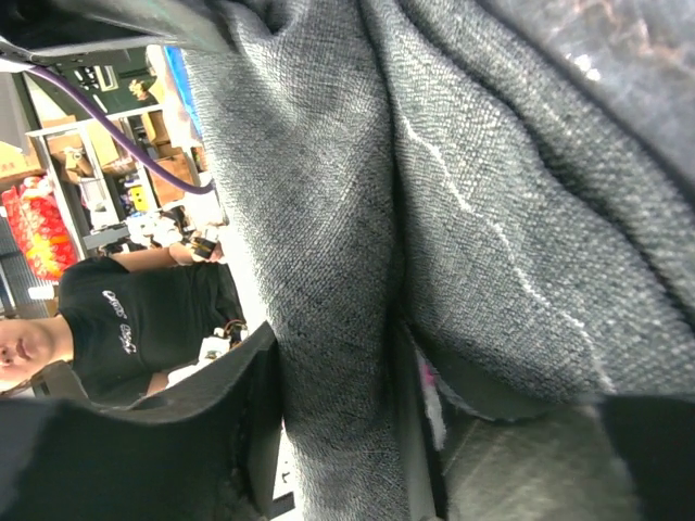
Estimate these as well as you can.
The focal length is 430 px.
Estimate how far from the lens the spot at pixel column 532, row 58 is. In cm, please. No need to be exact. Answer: It's about 6 centimetres away.
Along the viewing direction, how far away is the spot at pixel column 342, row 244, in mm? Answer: That's 109 millimetres.
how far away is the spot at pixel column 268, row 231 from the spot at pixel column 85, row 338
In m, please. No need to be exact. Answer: Estimated: 0.95 metres.
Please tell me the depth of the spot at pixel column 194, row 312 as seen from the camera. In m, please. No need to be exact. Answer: Close to 1.03 metres.
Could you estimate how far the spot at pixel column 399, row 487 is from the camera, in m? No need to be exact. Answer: About 0.13 metres.
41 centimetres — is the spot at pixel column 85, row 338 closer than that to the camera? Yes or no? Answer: no
